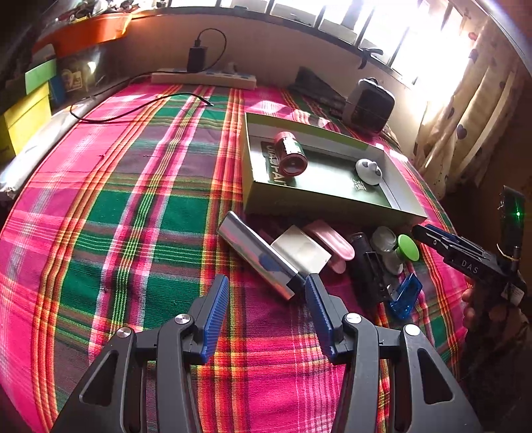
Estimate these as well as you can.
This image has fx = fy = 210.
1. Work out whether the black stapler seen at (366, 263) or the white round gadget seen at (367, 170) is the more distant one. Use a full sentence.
Comparing how far the black stapler seen at (366, 263) and the white round gadget seen at (367, 170) are from the camera, the farther is the white round gadget.
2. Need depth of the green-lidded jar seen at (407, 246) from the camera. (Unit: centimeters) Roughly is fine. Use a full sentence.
Looking through the camera, the green-lidded jar seen at (407, 246) is about 17cm away.
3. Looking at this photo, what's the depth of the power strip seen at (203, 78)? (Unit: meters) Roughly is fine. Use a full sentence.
The distance between the lens and the power strip seen at (203, 78) is 0.37m.
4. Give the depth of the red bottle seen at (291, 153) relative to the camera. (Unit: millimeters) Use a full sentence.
The red bottle seen at (291, 153) sits 202mm from the camera.
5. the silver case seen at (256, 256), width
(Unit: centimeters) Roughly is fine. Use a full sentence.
The real width of the silver case seen at (256, 256) is roughly 2cm.
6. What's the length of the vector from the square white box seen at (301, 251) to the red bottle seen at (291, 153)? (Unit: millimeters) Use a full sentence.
The vector from the square white box seen at (301, 251) to the red bottle seen at (291, 153) has a length of 108mm.
